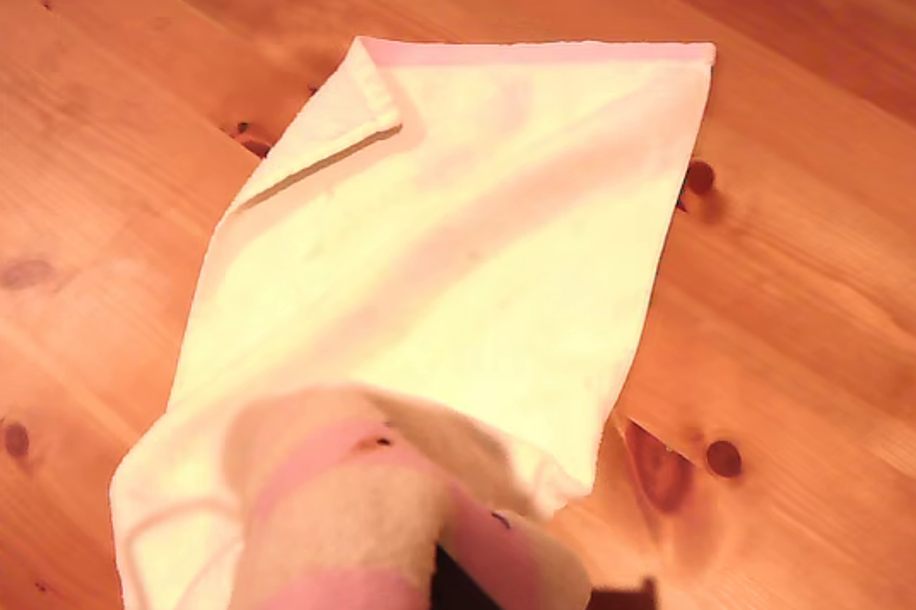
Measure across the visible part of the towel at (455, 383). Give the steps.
Physical span ≈ 19.5 cm
Endpoints: (190, 319), (604, 419)
Span in the image = √((604 - 190)² + (419 - 319)²) = 426 px
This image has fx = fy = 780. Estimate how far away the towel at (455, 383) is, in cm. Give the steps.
Depth = focal length × physical span / span in the image = 780 × 19.5 / 426 = 35.7 cm
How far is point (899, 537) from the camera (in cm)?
30.4
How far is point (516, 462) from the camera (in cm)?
33.0
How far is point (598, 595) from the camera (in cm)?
31.2
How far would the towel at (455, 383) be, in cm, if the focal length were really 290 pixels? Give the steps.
Depth = focal length × physical span / span in the image = 290 × 19.5 / 426 = 13.3 cm
